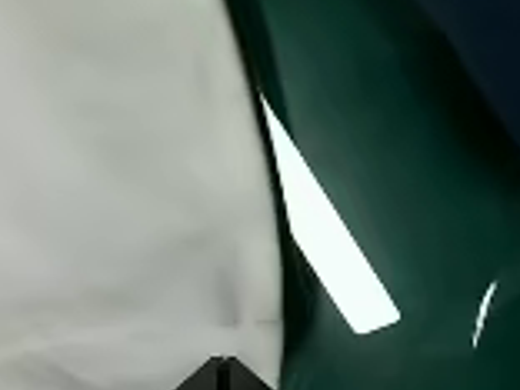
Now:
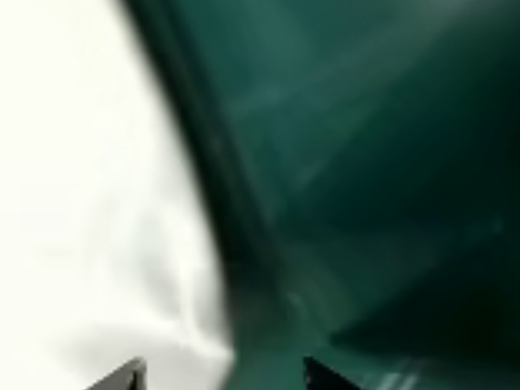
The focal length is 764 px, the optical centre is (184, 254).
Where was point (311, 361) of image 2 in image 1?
on the gripper
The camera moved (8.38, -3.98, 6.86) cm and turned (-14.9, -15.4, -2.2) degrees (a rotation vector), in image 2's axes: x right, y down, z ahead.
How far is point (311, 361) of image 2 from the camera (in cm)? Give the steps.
Same point in image 1: it moves with the camera, so can't triangulate
Depth ≈ 15.9 cm
